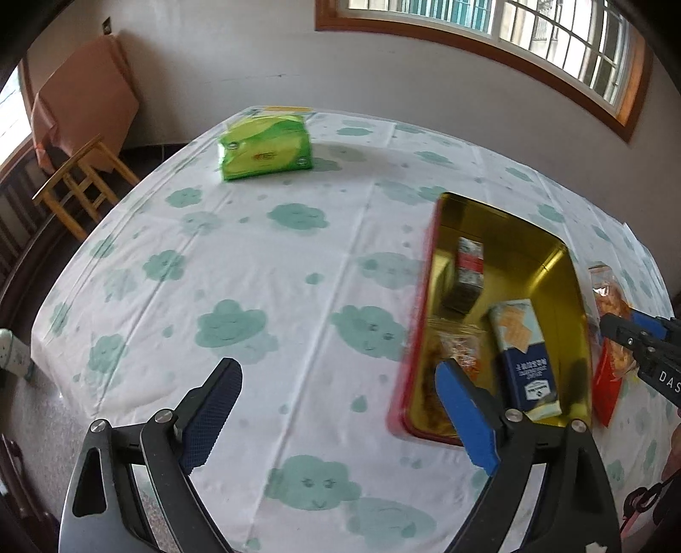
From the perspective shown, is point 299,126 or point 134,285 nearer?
point 134,285

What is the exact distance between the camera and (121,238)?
0.274 meters

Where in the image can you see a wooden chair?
(101,183)

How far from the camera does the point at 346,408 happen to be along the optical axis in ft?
0.590

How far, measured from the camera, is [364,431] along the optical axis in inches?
6.71

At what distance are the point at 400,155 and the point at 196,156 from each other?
364 millimetres

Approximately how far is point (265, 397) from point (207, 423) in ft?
0.375

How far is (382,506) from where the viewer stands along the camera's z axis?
0.450 ft

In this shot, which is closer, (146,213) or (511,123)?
(146,213)

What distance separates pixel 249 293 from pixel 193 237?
0.387 feet

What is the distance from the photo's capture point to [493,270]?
0.256 metres

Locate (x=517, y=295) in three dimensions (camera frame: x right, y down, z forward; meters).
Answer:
(0.195, 0.007, 0.239)

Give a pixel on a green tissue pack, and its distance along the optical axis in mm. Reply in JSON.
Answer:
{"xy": [264, 149], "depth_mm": 309}

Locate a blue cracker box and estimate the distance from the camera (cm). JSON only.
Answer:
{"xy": [524, 353], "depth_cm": 18.3}

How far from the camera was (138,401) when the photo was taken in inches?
6.54

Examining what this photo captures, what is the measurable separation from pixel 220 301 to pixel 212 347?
0.150 ft

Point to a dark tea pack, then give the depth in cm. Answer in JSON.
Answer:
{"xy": [468, 277], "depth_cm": 20.2}

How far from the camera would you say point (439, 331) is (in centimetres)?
20.3

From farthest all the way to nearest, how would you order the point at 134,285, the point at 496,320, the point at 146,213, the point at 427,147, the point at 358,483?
the point at 427,147 → the point at 146,213 → the point at 134,285 → the point at 496,320 → the point at 358,483

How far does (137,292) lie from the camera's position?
0.745 ft

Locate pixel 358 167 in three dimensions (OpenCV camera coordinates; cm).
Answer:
(2.9, -17.7, 35.3)
